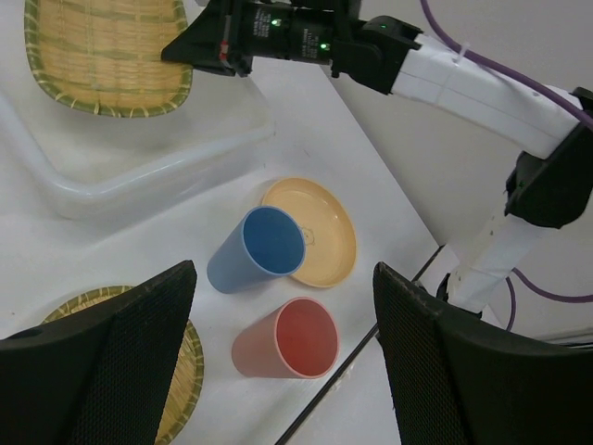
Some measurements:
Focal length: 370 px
Input: How far from the camera would you say the surface at <144, 54> is? Measure in m. Tell me briefly.
Output: Roughly 0.436 m from the viewpoint.
Input: The surface at <451, 101> closer than the surface at <517, 272>? Return a boolean.
Output: true
Input: Estimate the distance that separates the surface at <135, 120> and the surface at <144, 54>. Measure in m. Tell me briefly.
Output: About 0.115 m apart.
Input: I want to know how far the surface at <135, 120> is from the camera. Measure in m. Tell me briefly.
Output: 0.525 m from the camera.
Input: How far back from the lens is the surface at <265, 127>? Measure in m. Tell me briefly.
Output: Its depth is about 0.494 m.
Input: I want to know how far the surface at <404, 141> is from the camera. Measure in m. Tell me briefly.
Output: It's 0.860 m away.
